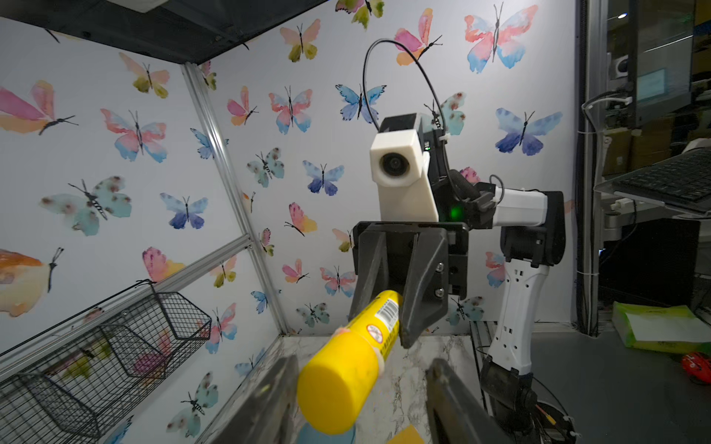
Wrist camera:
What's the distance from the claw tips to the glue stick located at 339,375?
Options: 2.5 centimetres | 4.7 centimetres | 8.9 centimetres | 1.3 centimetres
1.3 centimetres
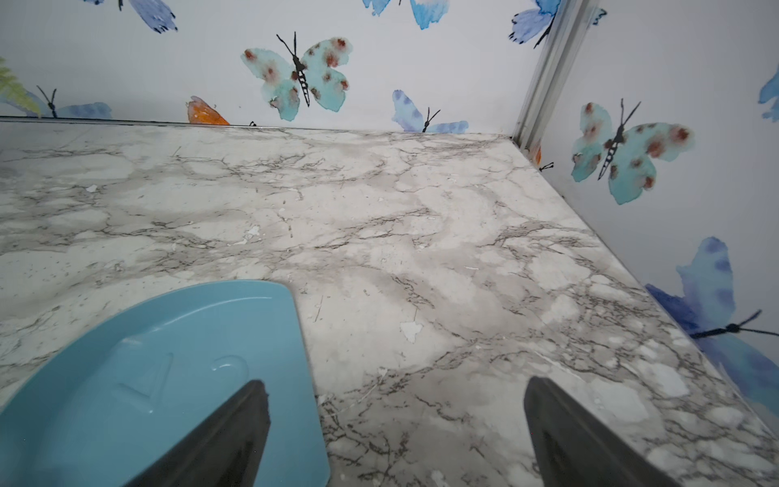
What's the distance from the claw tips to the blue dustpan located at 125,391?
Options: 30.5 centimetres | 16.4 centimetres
16.4 centimetres
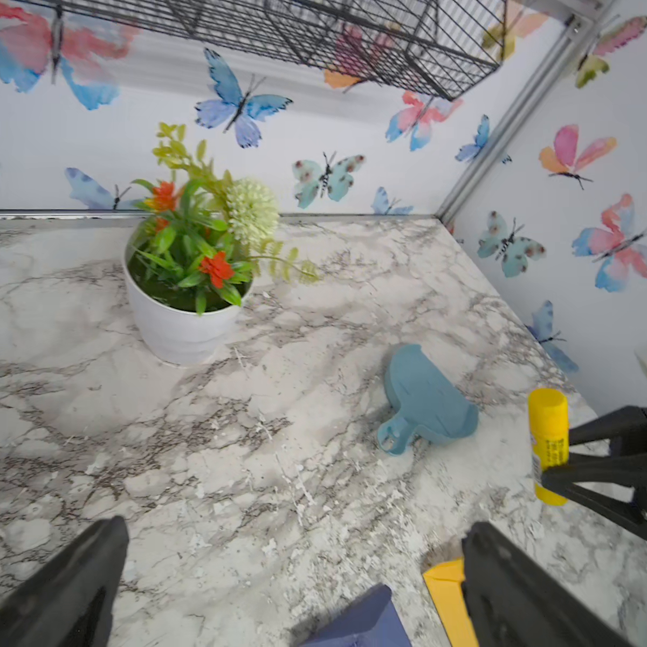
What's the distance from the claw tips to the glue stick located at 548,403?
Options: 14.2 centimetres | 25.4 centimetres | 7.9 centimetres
25.4 centimetres
